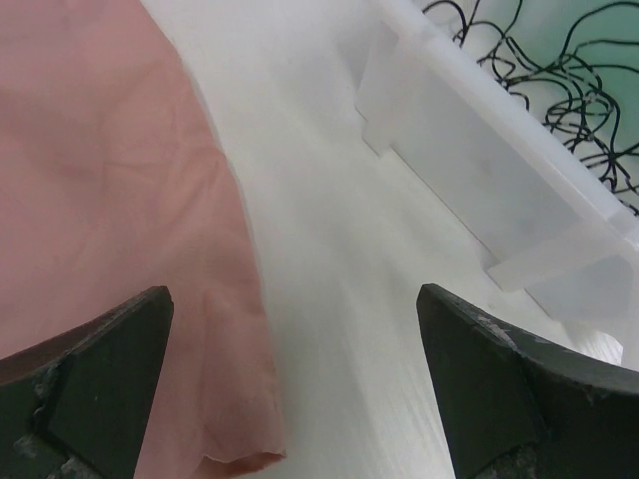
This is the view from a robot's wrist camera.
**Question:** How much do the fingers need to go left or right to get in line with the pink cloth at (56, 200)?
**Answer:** Left 0.104 metres.

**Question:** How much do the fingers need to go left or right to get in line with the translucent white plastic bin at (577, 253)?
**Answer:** Right 0.099 metres.

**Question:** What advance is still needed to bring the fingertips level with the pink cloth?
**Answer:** 0.053 metres.

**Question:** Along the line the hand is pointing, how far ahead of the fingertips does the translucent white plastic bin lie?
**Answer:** 0.011 metres.

